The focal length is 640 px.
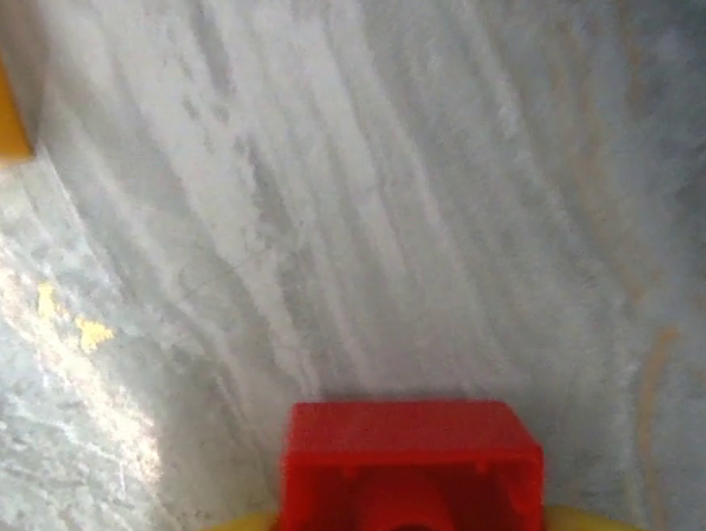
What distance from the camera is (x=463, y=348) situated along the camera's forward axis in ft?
0.31

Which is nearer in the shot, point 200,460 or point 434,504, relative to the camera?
point 434,504

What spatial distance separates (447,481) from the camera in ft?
0.27

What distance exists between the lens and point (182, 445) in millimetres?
97

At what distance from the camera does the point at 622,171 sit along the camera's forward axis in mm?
93

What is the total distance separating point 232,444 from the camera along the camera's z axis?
97 millimetres

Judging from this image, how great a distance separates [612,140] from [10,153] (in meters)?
0.08

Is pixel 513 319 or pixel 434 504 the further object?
pixel 513 319

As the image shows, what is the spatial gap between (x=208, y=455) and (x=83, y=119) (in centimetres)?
5.1

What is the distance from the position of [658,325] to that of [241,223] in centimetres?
6.6

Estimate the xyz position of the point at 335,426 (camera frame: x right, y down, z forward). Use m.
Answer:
(-0.002, 0.022, 0.085)

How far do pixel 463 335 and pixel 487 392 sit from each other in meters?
0.01

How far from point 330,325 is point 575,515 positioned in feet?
0.14

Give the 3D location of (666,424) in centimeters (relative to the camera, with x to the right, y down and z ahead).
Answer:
(5.1, 2.6, 9.8)

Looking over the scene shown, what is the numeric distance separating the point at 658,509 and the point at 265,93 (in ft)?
0.30

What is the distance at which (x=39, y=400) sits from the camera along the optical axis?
9.5 centimetres

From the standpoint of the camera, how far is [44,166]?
3.58 inches

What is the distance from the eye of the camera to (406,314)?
95 millimetres

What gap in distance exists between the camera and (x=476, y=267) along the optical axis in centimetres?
9.4

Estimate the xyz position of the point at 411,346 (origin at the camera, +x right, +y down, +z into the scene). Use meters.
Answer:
(0.009, 0.012, 0.096)
